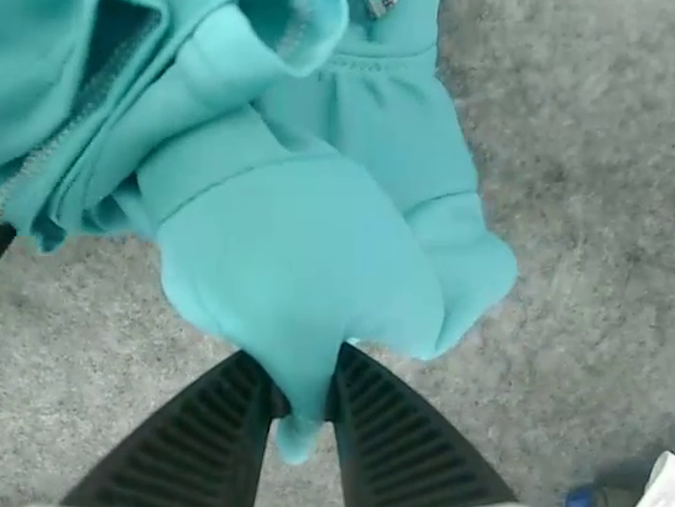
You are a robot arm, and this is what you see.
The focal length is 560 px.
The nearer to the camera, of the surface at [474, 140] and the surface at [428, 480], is the surface at [428, 480].
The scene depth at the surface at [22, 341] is twenty-three centimetres.
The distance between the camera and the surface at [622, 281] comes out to twenty-two centimetres.
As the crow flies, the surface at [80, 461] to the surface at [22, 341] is six centimetres.
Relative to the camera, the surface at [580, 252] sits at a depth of twenty-two centimetres.
